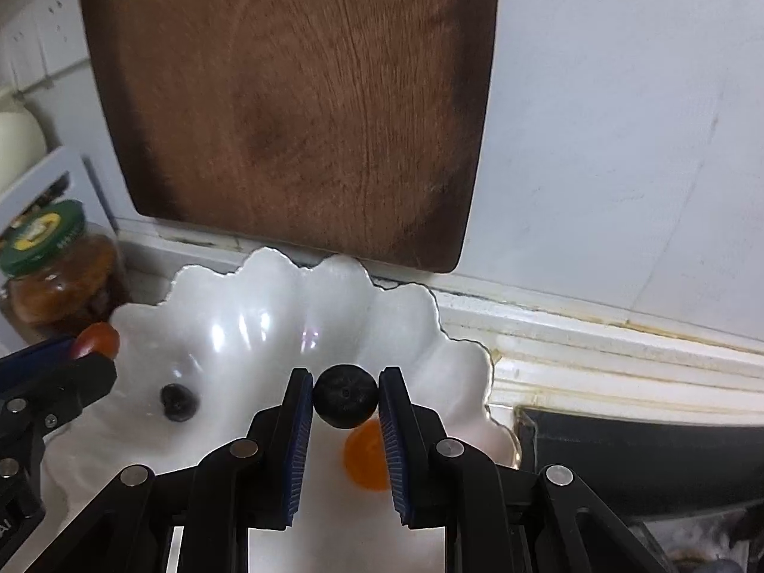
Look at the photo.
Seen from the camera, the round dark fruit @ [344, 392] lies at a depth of 0.117 m.
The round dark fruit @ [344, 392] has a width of 0.022 m.
